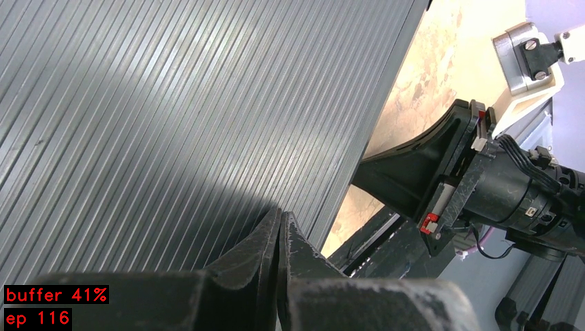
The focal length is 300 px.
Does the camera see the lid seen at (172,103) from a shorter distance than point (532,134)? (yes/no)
Yes.
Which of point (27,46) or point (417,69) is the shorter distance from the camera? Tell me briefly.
Point (27,46) is the nearer one.
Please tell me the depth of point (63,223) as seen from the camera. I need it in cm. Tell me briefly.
10.6 centimeters from the camera.
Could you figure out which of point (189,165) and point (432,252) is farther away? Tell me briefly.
It's point (432,252).
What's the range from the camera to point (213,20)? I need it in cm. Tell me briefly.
It's roughly 12.1 centimeters from the lens.
